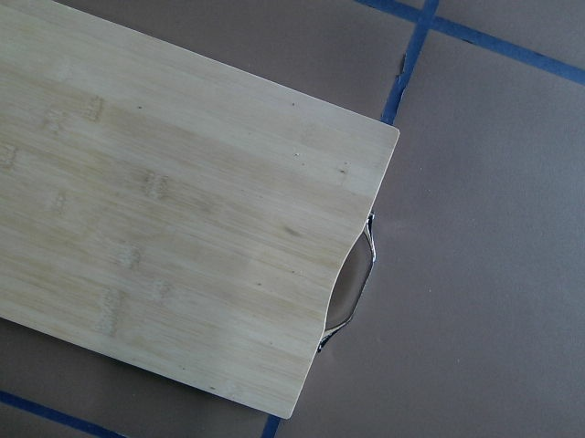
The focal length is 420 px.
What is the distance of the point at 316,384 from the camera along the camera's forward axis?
340mm

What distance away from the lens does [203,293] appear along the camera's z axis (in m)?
0.32

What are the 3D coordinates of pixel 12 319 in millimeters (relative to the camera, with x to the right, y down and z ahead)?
(-220, 80, 329)

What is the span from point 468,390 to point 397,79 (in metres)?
0.25

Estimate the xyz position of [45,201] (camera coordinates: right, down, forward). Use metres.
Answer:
(-0.187, -0.012, 0.318)

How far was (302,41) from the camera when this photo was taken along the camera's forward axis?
32.2 cm

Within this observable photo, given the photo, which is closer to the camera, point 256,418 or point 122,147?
point 122,147

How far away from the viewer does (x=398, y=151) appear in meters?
0.33

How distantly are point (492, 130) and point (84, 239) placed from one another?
32.1 centimetres

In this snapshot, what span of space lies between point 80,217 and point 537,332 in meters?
0.37

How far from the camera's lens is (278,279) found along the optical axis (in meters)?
0.32

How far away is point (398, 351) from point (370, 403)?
4.9 centimetres

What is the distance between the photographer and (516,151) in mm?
325

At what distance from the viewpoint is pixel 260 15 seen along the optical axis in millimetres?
322

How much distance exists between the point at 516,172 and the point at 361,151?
0.12 metres

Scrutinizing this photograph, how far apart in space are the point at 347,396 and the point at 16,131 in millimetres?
330

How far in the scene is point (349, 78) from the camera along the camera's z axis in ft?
1.06

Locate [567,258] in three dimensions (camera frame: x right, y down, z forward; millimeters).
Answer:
(215, 32, 332)

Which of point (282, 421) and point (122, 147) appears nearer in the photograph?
point (122, 147)

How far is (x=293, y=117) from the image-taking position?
316 mm
